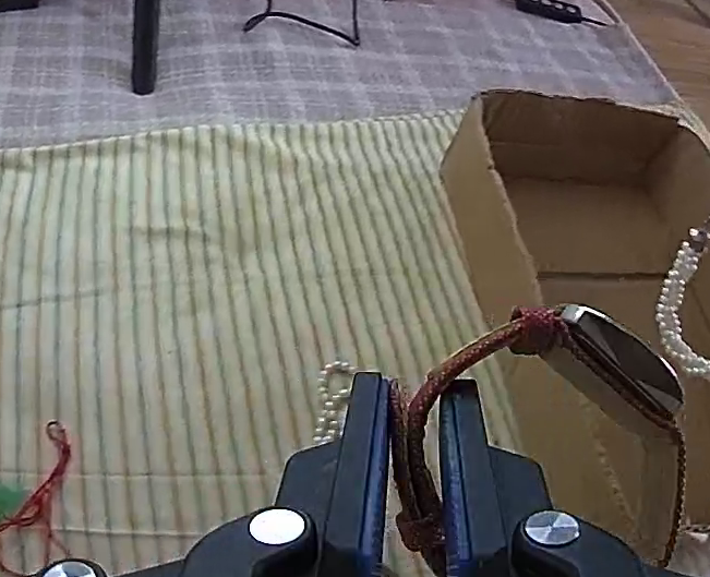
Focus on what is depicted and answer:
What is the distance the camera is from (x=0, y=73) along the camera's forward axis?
370 mm

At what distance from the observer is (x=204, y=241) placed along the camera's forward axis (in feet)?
1.099

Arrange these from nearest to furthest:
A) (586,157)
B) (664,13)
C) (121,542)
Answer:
(121,542), (586,157), (664,13)

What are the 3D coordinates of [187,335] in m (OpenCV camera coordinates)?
(-0.077, 0.022, 0.301)

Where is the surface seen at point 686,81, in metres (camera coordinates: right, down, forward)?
(0.737, -0.454, 1.316)

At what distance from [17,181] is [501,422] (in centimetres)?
27.8

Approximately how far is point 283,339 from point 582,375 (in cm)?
21.2

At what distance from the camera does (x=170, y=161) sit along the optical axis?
0.359 m

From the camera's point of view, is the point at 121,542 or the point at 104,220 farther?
the point at 104,220

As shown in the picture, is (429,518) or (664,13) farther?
(664,13)

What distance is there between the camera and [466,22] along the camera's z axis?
0.534 meters

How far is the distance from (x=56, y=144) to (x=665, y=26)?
158.5cm

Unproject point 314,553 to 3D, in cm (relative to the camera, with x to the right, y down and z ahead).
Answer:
(-0.6, 3.4, 8.1)

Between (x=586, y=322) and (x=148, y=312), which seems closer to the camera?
(x=586, y=322)

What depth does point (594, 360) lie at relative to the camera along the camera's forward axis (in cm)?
11.3

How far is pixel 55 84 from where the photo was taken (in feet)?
1.240

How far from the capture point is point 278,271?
0.335m

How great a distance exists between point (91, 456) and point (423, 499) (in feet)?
0.611

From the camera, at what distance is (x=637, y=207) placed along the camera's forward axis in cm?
42.4

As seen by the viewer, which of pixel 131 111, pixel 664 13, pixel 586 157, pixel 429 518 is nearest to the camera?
pixel 429 518

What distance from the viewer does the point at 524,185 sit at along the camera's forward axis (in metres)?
0.411

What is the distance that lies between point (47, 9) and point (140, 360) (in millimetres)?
293

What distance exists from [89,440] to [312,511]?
20.4cm
